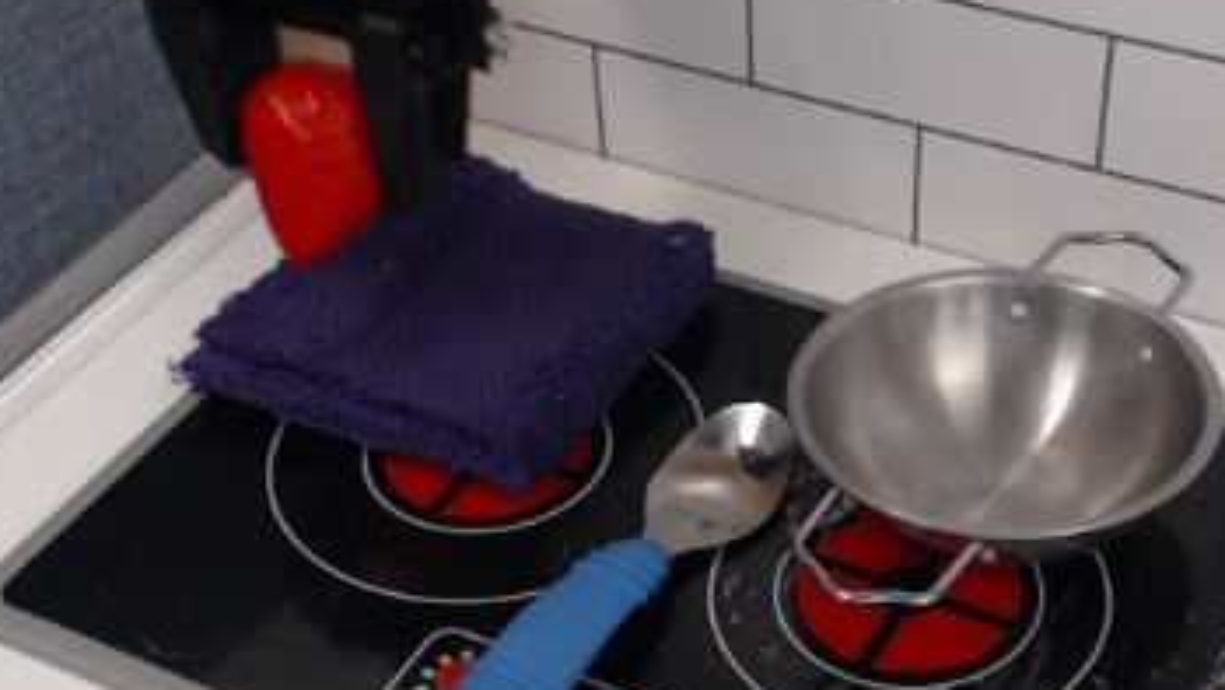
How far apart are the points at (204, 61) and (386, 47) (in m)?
0.057
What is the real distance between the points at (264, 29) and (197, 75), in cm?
2.5
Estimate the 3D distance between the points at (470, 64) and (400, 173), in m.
0.033
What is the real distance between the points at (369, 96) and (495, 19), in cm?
3.4
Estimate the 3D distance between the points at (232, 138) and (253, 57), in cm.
2.0
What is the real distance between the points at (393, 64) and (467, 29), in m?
0.018
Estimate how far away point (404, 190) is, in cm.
48.9
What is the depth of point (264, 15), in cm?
48.4
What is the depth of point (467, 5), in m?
0.459
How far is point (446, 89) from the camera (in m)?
0.494
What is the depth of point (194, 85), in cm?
49.6
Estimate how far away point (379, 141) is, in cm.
48.2
